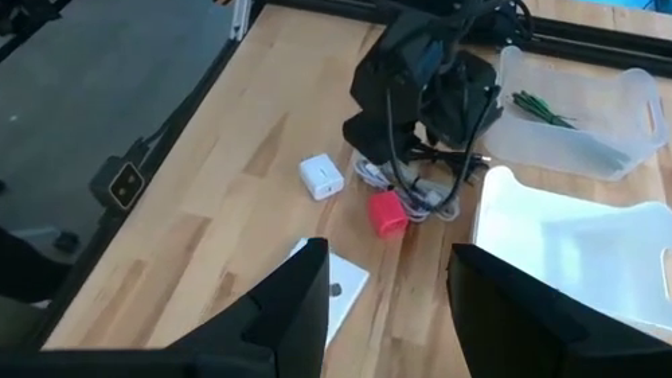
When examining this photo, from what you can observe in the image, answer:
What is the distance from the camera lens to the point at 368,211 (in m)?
0.503

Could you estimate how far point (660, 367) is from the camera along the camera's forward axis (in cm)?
4.0

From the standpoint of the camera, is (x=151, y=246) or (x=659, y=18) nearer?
(x=151, y=246)

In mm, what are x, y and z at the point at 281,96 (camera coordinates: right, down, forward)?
(-77, -133, 622)

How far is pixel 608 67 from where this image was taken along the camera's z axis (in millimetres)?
665

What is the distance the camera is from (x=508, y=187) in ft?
1.553

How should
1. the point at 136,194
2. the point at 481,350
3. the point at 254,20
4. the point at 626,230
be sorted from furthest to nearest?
the point at 254,20
the point at 136,194
the point at 626,230
the point at 481,350

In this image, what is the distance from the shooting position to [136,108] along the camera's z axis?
1779mm

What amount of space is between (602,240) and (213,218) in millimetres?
443

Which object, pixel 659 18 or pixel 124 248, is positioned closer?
pixel 124 248

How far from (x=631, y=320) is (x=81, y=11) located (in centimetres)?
255.6

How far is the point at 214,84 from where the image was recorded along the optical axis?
63.4cm

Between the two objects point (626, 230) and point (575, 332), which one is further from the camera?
point (626, 230)

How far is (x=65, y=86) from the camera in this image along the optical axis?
6.079 feet

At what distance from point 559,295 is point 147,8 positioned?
8.215 ft

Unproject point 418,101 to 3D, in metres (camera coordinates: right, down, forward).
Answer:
(0.067, -0.070, 0.346)

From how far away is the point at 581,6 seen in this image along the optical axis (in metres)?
0.752

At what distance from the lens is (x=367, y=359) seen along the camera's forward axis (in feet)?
1.374

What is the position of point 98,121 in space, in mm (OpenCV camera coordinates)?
(-935, -266, 1736)

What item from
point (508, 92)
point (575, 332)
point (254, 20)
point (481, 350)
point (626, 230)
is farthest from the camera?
point (254, 20)

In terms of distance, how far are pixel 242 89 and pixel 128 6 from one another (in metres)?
1.965

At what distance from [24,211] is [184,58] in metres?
0.886

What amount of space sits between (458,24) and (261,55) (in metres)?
0.410
